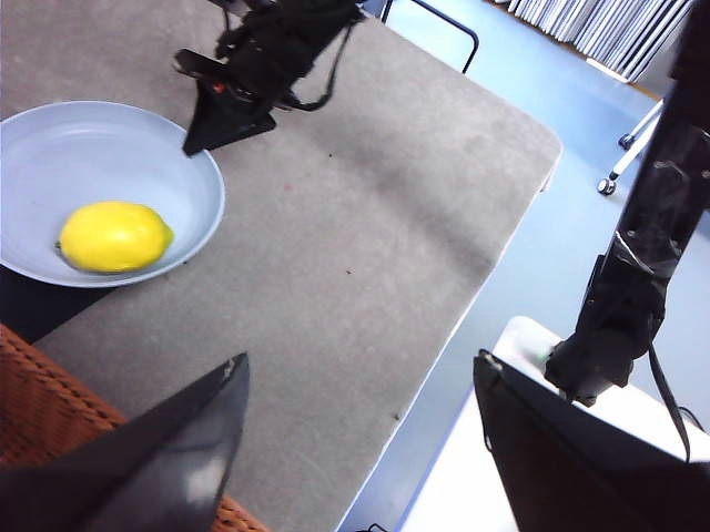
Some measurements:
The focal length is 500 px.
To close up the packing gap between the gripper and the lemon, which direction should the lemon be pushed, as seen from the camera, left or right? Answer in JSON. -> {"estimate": "right"}
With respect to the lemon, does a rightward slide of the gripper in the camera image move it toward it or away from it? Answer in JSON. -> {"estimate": "away from it"}
